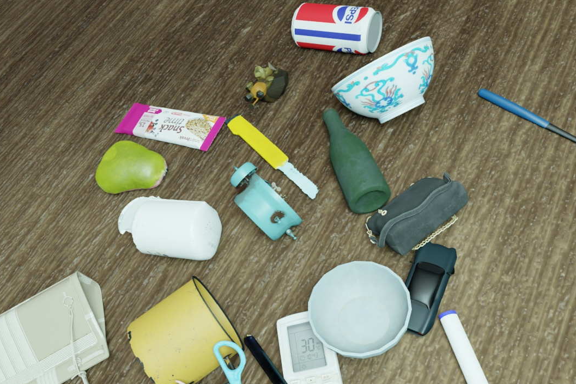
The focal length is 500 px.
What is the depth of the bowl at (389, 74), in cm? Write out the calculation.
Edge pixels: (336, 98), (433, 48)
Actual span parallel to the image plane ≈ 14.9 cm
Span in pixels = √((433 − 336)² + (98 − 48)²) = 109 px
Distance = focal length × actual span ÷ span in pixels = 500 × 14.9 ÷ 109 = 68.3 cm
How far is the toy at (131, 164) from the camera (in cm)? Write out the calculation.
Edge pixels: (96, 169), (167, 169)
Actual span parallel to the image plane ≈ 10.9 cm
Span in pixels = 167 − 96 = 71 px
Distance = focal length × actual span ÷ span in pixels = 500 × 10.9 ÷ 71 = 76.8 cm
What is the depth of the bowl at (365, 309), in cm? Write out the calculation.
Edge pixels: (307, 309), (411, 309)
Actual span parallel to the image plane ≈ 11.0 cm
Span in pixels = 411 − 307 = 104 px
Distance = focal length × actual span ÷ span in pixels = 500 × 11.0 ÷ 104 = 52.9 cm
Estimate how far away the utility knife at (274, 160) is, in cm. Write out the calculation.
Edge pixels: (230, 118), (317, 193)
Actual span parallel to the image plane ≈ 16.8 cm
Span in pixels = √((317 − 230)² + (193 − 118)²) = 115 px
Distance = focal length × actual span ÷ span in pixels = 500 × 16.8 ÷ 115 = 73.0 cm
